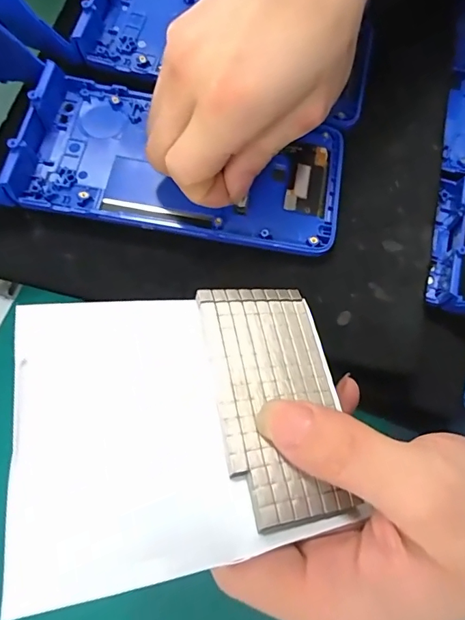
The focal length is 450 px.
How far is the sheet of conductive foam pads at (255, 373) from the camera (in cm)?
17.8
